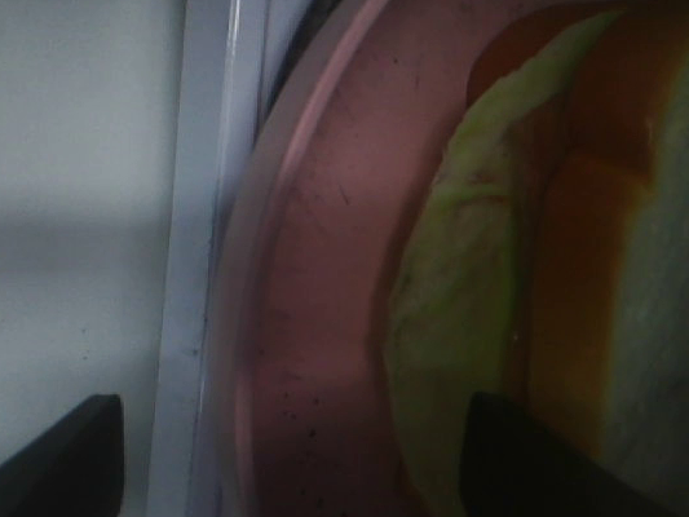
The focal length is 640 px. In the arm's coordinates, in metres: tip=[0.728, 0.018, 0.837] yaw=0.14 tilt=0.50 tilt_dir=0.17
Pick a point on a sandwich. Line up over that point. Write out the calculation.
Sandwich: at (555, 246)
Spot straight below the gripper: (207, 350)
Offset right in the image: about 0.066 m
Offset up in the image: about 0.028 m
Image right, in the arm's axes = (cos(yaw), sin(yaw)) = (cos(0.14), sin(0.14)) = (0.990, 0.140)
Image up, in the arm's axes = (-sin(yaw), cos(yaw)) = (-0.140, 0.990)
Move = offset right * image right + offset up * image up = 0.066 * (0.990, 0.140) + 0.028 * (-0.140, 0.990) = (0.061, 0.037) m
Goal = tip + move = (0.728, 0.018) + (0.061, 0.037) = (0.789, 0.055) m
Distance to move = sqrt(0.061^2 + 0.037^2) = 0.071 m
Lined up before the move (within 0.02 m)? 0.071 >= 0.02, so no
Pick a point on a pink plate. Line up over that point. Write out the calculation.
Pink plate: at (323, 312)
Spot straight below the gripper: (207, 350)
Offset right in the image: about 0.023 m
Offset up in the image: about 0.011 m
Image right, in the arm's axes = (cos(yaw), sin(yaw)) = (cos(0.14), sin(0.14)) = (0.990, 0.140)
Image up, in the arm's axes = (-sin(yaw), cos(yaw)) = (-0.140, 0.990)
Move = offset right * image right + offset up * image up = 0.023 * (0.990, 0.140) + 0.011 * (-0.140, 0.990) = (0.021, 0.014) m
Goal = tip + move = (0.728, 0.018) + (0.021, 0.014) = (0.749, 0.032) m
Distance to move = sqrt(0.021^2 + 0.014^2) = 0.025 m
Lined up before the move (within 0.02 m)? 0.025 >= 0.02, so no
